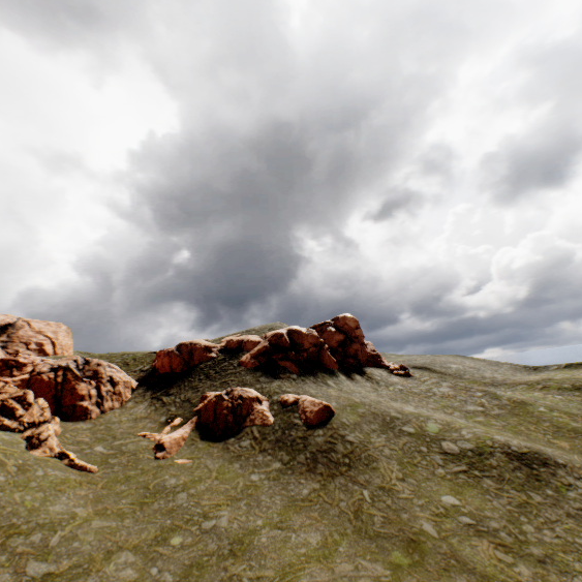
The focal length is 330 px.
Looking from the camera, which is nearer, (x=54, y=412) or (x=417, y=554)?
(x=417, y=554)

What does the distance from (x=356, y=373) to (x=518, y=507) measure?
21.7 metres

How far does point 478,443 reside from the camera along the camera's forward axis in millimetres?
26552

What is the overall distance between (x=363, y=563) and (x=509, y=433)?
22.2 m

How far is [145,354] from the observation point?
50.2 m

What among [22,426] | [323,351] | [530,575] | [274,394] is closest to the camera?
[530,575]

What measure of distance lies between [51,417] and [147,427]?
747cm

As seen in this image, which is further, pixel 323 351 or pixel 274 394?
pixel 323 351

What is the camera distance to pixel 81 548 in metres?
15.8

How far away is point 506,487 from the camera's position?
22.6 metres

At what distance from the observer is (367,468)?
76.4 ft

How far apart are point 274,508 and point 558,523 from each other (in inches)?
657

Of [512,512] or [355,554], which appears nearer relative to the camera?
[355,554]

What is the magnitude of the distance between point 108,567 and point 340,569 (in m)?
10.7

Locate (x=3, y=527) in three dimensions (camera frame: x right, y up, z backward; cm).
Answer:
(-1372, -1136, -1582)

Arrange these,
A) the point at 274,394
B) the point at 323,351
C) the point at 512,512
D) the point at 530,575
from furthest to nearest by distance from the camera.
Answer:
the point at 323,351 → the point at 274,394 → the point at 512,512 → the point at 530,575

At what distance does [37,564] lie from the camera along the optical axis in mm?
14586

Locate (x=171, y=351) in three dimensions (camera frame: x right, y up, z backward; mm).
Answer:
(-15036, -7804, -41423)

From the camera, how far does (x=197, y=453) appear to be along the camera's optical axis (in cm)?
2555

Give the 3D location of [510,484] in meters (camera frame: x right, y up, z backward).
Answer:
(14.92, -13.25, -22.83)

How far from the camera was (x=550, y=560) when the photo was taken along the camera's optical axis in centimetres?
1728

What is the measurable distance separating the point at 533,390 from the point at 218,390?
4736cm

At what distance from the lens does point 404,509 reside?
19934mm
